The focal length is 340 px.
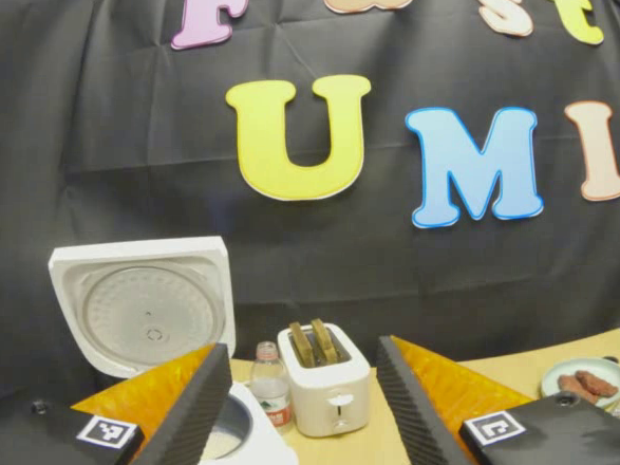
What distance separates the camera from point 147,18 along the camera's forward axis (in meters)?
0.79

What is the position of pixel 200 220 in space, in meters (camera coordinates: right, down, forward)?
(-0.287, -0.032, 0.848)

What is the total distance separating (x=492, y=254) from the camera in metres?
0.79

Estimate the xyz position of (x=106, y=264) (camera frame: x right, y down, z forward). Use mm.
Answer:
(-269, 56, 390)

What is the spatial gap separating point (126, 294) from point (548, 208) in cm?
98.2

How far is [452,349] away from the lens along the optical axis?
846 millimetres

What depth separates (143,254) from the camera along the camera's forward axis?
0.40 meters

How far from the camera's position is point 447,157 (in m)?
0.77

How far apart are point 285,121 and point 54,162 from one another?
0.70 m

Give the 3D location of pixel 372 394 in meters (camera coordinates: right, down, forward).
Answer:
(0.144, 0.431, 0.692)

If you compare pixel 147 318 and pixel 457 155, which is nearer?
pixel 147 318

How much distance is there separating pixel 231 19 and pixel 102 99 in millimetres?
484

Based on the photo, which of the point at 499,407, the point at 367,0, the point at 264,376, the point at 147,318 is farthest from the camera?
the point at 367,0

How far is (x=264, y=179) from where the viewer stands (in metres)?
0.82

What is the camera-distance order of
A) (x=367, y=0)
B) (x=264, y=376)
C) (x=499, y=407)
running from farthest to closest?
(x=367, y=0)
(x=264, y=376)
(x=499, y=407)

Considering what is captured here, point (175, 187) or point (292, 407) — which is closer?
point (292, 407)

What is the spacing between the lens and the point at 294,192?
82.2 centimetres

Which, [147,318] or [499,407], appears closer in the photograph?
[499,407]

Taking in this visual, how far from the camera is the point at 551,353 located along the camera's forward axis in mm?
689

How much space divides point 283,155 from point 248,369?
25.60 inches

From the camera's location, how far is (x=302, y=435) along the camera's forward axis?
558mm

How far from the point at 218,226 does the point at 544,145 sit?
92.2 centimetres

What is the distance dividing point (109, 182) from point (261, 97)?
1.690ft
